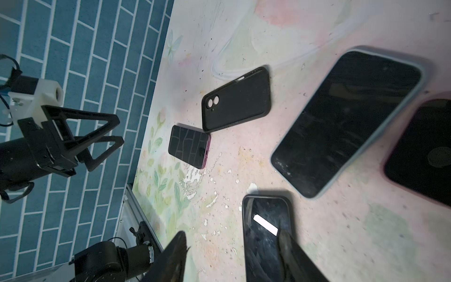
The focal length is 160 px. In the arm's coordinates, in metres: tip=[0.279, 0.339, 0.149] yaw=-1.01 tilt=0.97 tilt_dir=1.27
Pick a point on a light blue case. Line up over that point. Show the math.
Light blue case: pixel (377, 132)
Going straight down, the gripper lands at: (305, 210)
Gap right in the image: about 0.075 m
Gap up in the image: about 0.073 m
Image right, in the arm's axes = (cos(yaw), sin(yaw)) = (cos(-1.01), sin(-1.01)) = (0.532, -0.847)
Image up, in the arm's axes = (-sin(yaw), cos(yaw)) = (0.847, 0.532)
Move = gap right * image right + gap up * image up = 0.075 * (0.532, -0.847) + 0.073 * (0.847, 0.532) = (0.102, -0.025) m
New position = tip + move = (0.279, 0.339) + (0.102, -0.025) = (0.381, 0.314) m
Length of the move = sqrt(0.102^2 + (-0.025)^2) = 0.105 m
Lined up before moving (within 0.02 m)? 0.105 >= 0.02, so no
